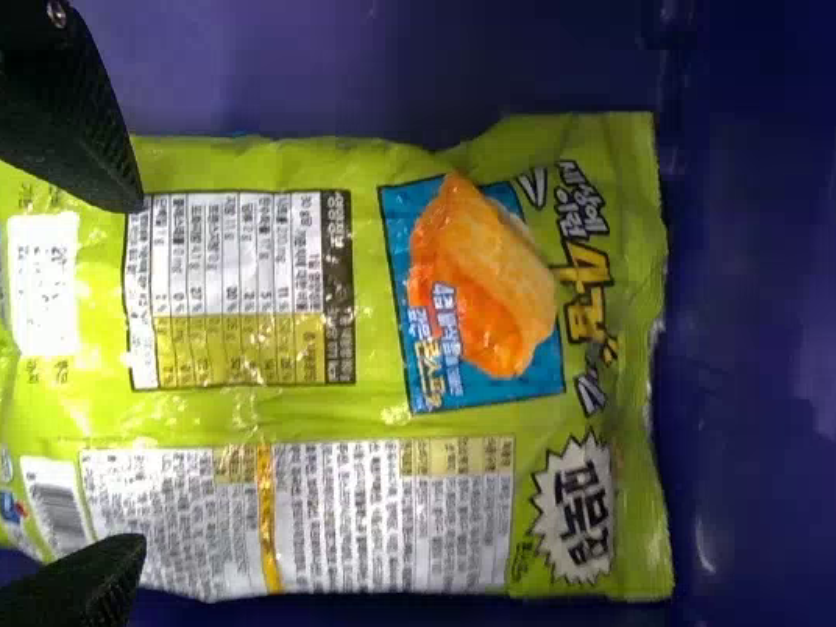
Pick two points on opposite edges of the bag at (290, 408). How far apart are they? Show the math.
Real span ≈ 13.8 cm
Endpoints: (289, 139), (291, 591)
Span in the image = √((291 − 289)² + (591 − 139)²) = 452 px
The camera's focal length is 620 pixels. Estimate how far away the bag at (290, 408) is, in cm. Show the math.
Depth = focal length × real span ÷ span in the image = 620 × 13.8 ÷ 452 = 18.9 cm
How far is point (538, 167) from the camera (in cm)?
19.4
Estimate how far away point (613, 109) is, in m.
0.212
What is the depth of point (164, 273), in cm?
17.5
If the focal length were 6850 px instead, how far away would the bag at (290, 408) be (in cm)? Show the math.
Depth = focal length × real span ÷ span in the image = 6850 × 13.8 ÷ 452 = 209.1 cm
